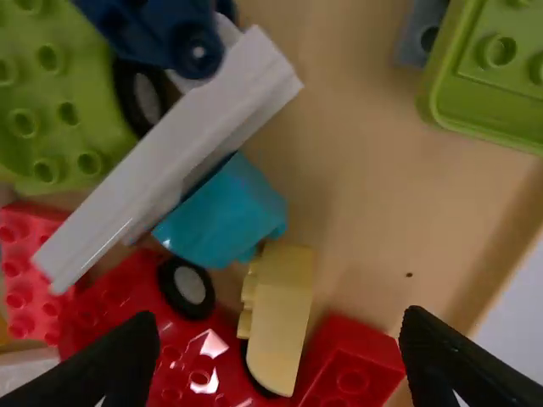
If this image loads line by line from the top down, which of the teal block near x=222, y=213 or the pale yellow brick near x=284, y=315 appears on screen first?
the teal block
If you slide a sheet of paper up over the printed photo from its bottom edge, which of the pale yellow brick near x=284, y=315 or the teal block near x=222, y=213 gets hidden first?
the pale yellow brick
